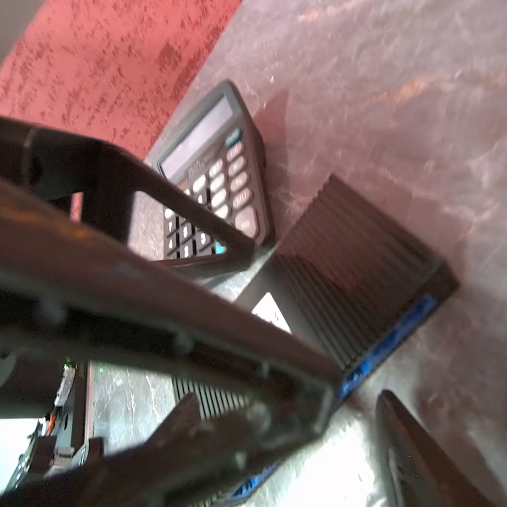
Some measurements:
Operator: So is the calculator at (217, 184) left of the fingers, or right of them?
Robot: The answer is left.
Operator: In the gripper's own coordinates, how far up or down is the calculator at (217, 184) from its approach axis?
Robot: The gripper should go 2.8 cm up.
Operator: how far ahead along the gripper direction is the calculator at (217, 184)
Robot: 15.6 cm.
